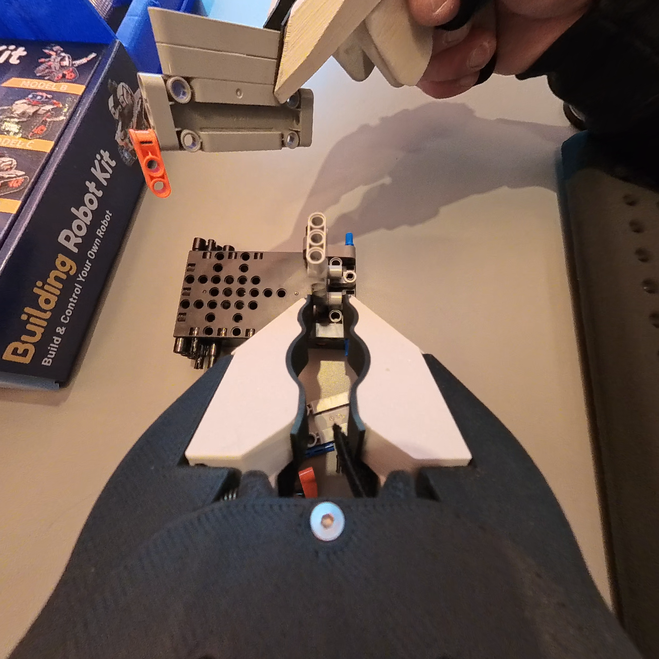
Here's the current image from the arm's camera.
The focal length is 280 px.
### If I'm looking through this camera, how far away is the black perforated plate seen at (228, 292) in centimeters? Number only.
16.6

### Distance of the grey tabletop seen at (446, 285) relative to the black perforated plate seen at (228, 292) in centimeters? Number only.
14.4

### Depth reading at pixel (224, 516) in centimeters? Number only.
5.0

